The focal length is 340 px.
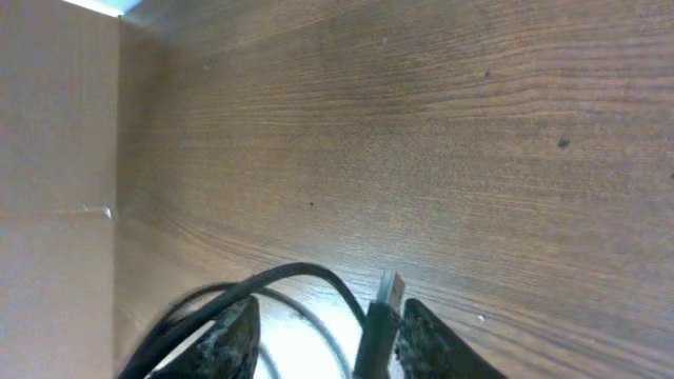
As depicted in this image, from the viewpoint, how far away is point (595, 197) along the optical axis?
20.0 cm

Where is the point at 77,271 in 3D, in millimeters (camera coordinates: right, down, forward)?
(-542, 174, 715)

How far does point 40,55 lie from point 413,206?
77.5 centimetres

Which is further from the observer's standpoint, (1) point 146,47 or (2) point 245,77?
(1) point 146,47

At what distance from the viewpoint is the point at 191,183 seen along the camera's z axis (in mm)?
525

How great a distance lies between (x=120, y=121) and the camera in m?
0.729

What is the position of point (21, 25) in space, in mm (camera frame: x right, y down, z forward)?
(-576, -301, 627)

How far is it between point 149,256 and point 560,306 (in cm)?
64.5

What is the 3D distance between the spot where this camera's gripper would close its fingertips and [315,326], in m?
0.279

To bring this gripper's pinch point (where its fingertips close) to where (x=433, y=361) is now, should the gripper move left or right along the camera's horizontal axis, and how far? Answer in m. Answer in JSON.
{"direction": "right", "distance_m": 0.019}

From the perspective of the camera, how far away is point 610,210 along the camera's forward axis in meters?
0.196

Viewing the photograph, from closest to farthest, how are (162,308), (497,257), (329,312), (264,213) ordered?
(497,257) < (329,312) < (264,213) < (162,308)

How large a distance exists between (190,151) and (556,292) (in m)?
0.493

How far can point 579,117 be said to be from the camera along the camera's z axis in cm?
20.5

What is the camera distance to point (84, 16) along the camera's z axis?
694mm

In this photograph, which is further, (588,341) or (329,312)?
(329,312)

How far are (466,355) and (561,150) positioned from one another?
0.197 metres

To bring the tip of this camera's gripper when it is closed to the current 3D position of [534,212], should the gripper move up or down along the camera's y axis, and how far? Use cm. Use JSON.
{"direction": "up", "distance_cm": 2.0}

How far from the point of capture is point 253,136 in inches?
16.49

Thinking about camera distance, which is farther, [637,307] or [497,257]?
[497,257]

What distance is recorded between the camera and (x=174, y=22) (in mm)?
562

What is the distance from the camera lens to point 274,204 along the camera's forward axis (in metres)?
0.393

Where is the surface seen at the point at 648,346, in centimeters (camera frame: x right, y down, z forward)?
(17.2, 8.7, 18.6)

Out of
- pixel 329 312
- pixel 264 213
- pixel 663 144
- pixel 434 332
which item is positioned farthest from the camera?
pixel 264 213

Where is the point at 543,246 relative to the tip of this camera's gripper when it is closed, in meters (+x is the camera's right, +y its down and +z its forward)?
(0.135, 0.003, 0.123)

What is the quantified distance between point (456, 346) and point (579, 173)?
0.192 meters

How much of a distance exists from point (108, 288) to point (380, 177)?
0.750m
